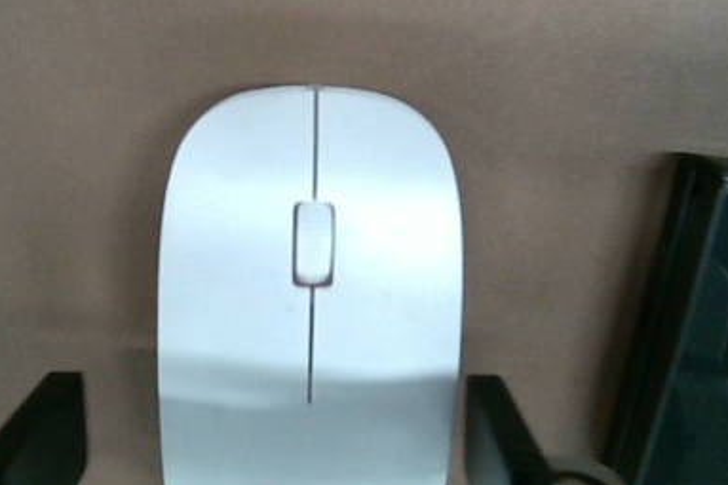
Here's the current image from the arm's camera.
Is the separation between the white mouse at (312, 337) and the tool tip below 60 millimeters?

Yep.

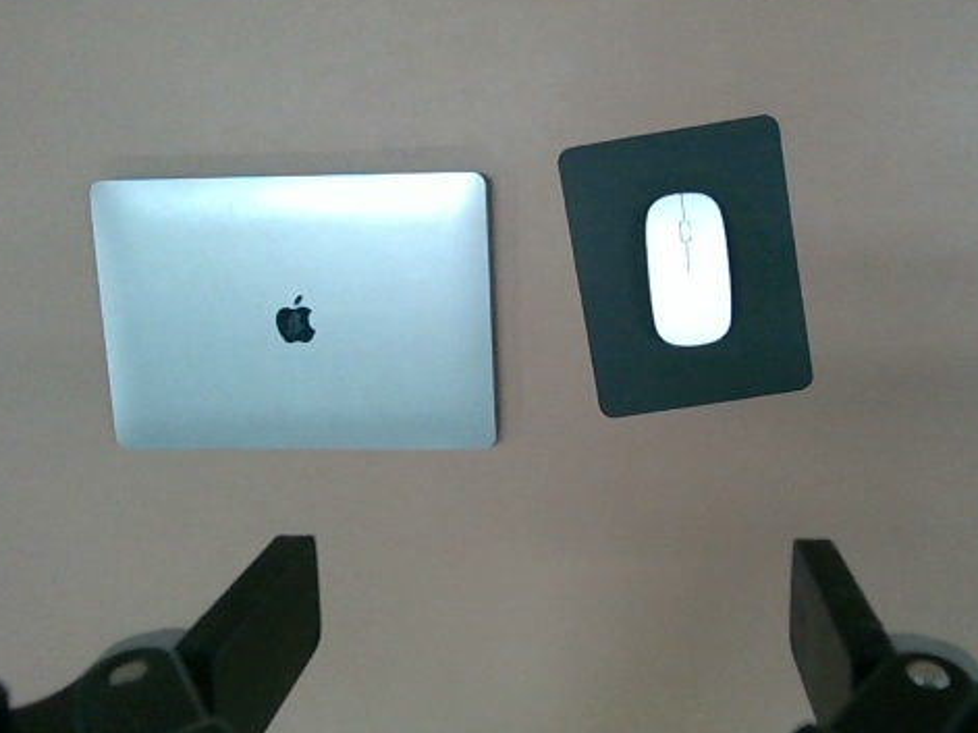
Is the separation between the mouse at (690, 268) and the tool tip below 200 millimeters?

Nope.

